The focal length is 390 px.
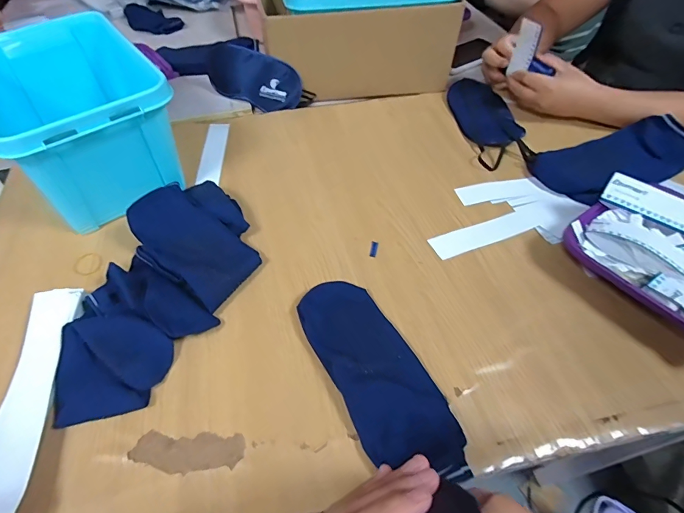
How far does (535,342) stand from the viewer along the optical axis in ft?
1.391

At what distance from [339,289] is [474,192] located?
0.835 ft

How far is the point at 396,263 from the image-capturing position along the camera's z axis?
1.594 ft

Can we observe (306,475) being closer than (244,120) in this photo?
Yes

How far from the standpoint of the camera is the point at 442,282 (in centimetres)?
47.1

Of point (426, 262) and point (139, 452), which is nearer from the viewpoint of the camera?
point (139, 452)

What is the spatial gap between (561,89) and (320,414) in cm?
59.9

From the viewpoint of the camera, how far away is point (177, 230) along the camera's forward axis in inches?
16.97

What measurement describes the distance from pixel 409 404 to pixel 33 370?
13.93 inches

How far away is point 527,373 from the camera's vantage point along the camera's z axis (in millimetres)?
404

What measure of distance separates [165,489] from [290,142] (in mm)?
494

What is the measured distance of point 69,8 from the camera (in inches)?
40.04

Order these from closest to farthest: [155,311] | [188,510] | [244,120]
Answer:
[188,510], [155,311], [244,120]

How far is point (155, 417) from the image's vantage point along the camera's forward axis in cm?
34.7

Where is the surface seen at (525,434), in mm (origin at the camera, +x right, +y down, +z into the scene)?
(161, 158, 367)

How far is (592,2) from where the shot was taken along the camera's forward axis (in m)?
0.797

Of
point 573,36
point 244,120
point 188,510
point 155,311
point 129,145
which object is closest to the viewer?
point 188,510

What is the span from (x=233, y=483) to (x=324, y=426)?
0.297 ft

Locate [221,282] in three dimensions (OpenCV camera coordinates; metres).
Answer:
(-0.137, 0.029, 0.427)

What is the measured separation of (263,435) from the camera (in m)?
0.345

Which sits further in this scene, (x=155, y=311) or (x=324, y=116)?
(x=324, y=116)

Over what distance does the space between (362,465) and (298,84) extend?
0.589 metres

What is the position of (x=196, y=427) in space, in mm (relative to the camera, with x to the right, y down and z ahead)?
(-134, 156, 344)
